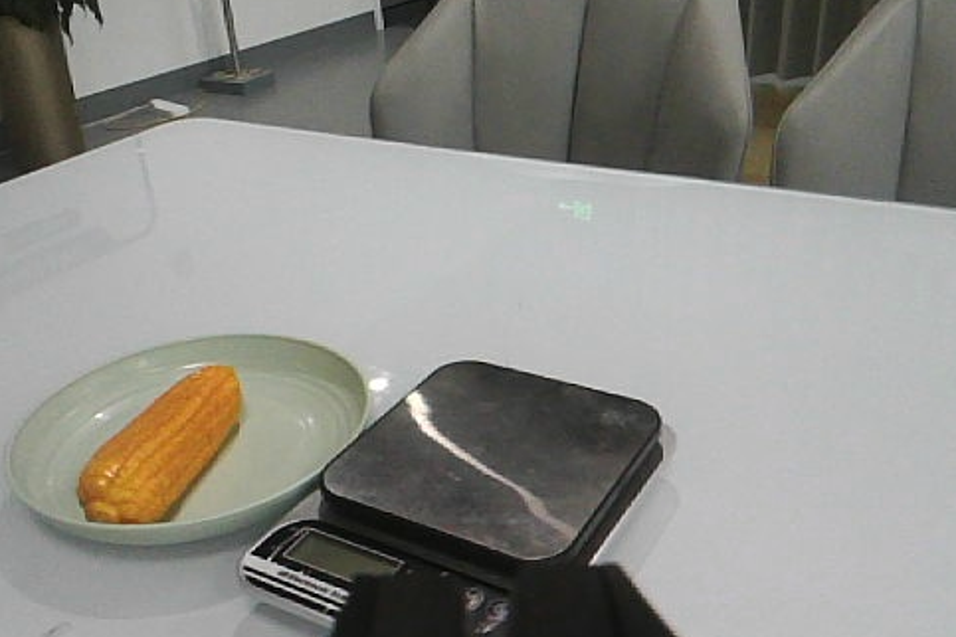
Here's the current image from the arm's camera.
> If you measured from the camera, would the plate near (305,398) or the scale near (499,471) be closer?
The scale.
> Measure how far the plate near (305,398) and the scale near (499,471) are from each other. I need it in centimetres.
17 centimetres.
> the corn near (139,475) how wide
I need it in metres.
0.04 metres.
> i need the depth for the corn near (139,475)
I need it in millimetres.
484 millimetres.
